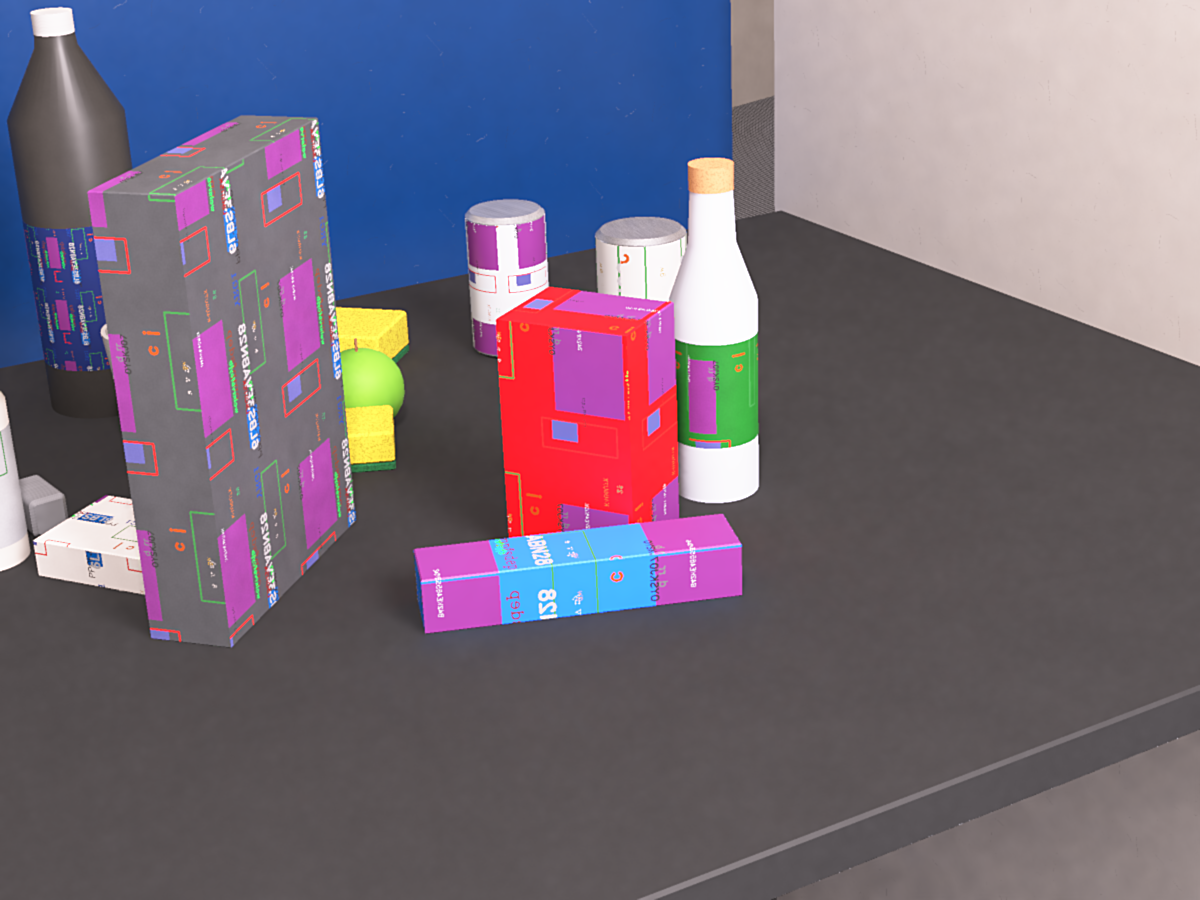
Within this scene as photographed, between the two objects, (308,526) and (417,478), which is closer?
(308,526)

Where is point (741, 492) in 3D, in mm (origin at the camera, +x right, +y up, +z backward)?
(98, -29, -1329)

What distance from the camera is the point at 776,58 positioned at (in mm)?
1951

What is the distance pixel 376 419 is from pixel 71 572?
10.42 inches

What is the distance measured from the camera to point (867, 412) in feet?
4.826

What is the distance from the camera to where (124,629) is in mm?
1185

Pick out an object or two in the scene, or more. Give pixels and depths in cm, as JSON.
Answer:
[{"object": "can", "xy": [503, 263], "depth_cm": 157.5}, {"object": "plug", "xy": [42, 505], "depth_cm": 130.8}]

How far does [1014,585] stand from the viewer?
3.919ft

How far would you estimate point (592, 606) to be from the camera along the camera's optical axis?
3.865 ft

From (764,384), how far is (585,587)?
16.21 inches

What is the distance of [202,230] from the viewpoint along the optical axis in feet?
3.552

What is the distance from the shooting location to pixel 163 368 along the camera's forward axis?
1094 millimetres

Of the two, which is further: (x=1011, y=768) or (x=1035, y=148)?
(x=1035, y=148)

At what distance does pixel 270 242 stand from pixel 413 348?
19.12 inches

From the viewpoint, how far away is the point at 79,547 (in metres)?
1.236

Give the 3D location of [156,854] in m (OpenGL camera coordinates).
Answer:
(-0.221, -0.201, -0.959)

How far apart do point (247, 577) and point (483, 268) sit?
0.486m
